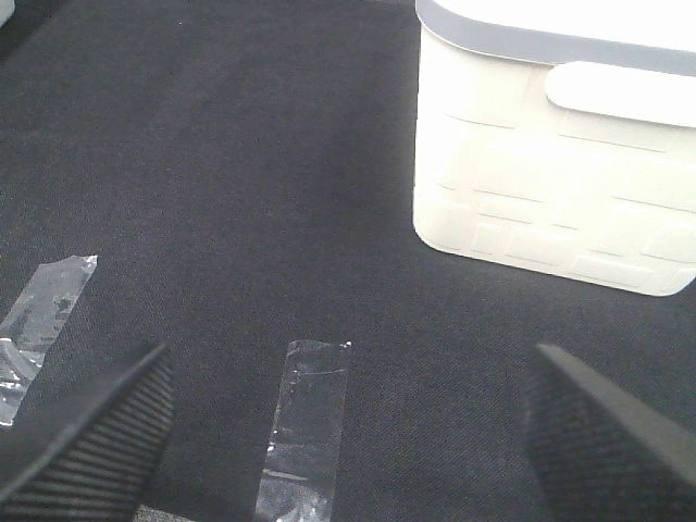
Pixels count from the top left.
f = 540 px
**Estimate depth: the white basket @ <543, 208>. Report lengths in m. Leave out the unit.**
0.354

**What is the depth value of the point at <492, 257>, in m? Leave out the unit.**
0.412

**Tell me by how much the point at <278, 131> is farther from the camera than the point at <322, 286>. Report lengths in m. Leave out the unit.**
0.116

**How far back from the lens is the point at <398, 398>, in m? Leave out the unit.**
0.354

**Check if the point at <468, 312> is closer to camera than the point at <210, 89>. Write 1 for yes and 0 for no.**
1

